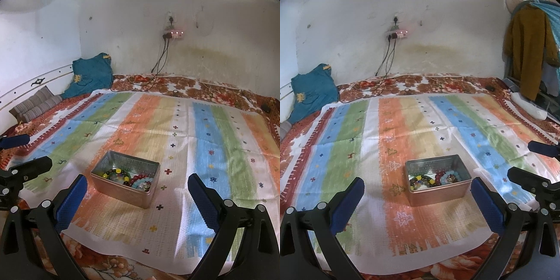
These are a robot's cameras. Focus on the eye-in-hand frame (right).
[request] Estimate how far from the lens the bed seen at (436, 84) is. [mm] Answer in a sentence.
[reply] The distance from the camera to the bed seen at (436, 84) is 994 mm.
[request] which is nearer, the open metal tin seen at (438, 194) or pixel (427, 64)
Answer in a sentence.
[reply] The open metal tin seen at (438, 194) and pixel (427, 64) differ in depth, and the closer of them is the open metal tin seen at (438, 194).
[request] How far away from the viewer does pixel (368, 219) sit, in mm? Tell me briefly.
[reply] Pixel (368, 219) sits 238 mm from the camera.
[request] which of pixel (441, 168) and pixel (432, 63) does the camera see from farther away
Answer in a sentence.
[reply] In this photo, of pixel (441, 168) and pixel (432, 63), the more distant one is pixel (432, 63).
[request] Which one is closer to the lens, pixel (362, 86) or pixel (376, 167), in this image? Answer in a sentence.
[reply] Pixel (362, 86) and pixel (376, 167) differ in depth, and the closer of them is pixel (376, 167).
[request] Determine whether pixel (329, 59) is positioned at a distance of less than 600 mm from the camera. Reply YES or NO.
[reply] NO
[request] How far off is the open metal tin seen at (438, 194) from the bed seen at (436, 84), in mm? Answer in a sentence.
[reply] The estimated distance from the open metal tin seen at (438, 194) to the bed seen at (436, 84) is 925 mm.
